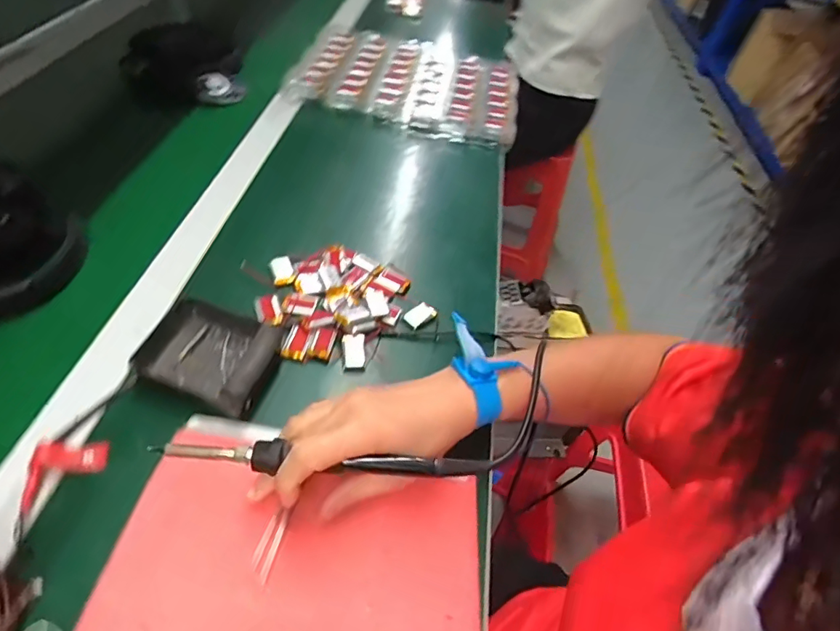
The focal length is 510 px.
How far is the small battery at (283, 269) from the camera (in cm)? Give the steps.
Edges: (279, 256), (287, 285)
Real size ≈ 3.0 cm
Apparent size = √((287 − 279)² + (285 − 256)²) = 30 px
Depth = focal length × real size ÷ apparent size = 510 × 3.0 ÷ 30 = 51.0 cm
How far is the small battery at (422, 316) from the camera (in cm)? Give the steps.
Edges: (407, 325), (433, 307)
Real size ≈ 3.1 cm
Apparent size = √((433 − 407)² + (325 − 307)²) = 32 px
Depth = focal length × real size ÷ apparent size = 510 × 3.1 ÷ 32 = 49.4 cm
